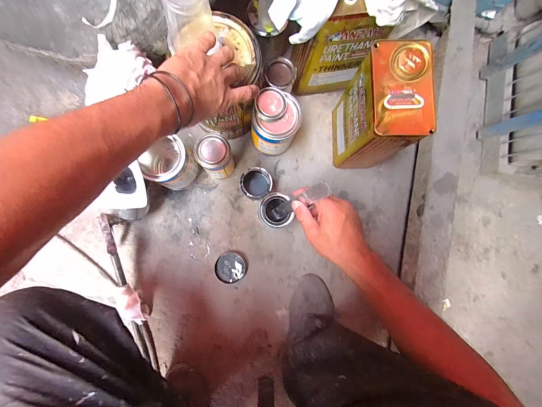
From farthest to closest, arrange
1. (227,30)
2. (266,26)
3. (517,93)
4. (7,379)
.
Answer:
(517,93), (266,26), (227,30), (7,379)

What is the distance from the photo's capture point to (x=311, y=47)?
0.482 m

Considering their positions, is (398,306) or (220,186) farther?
(220,186)

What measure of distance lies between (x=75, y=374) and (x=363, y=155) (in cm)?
57.9

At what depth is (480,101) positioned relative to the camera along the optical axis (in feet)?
2.212

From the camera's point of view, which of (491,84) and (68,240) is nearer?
(68,240)

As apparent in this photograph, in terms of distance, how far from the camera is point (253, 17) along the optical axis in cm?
53.7

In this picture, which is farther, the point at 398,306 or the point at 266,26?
the point at 266,26

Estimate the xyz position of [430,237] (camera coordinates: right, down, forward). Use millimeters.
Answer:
(362, 78, 547)

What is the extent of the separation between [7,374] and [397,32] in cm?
78.1

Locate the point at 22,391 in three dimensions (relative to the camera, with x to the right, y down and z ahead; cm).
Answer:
(-26.0, 19.7, 25.2)

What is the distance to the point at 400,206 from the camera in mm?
629

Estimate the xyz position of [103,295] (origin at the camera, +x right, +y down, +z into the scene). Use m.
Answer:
(-0.401, 0.221, 0.575)

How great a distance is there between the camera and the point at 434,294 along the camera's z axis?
53.3 cm

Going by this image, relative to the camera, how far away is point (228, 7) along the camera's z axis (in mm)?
725

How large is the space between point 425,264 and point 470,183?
29.2 centimetres

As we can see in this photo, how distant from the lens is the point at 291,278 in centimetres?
61.6

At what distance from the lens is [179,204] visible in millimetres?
603

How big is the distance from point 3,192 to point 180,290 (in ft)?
1.650

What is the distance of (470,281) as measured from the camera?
0.643 metres

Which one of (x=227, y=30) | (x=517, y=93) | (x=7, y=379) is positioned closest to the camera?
(x=7, y=379)

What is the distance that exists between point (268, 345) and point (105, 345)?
38.5 cm

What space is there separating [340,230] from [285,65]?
39.7cm
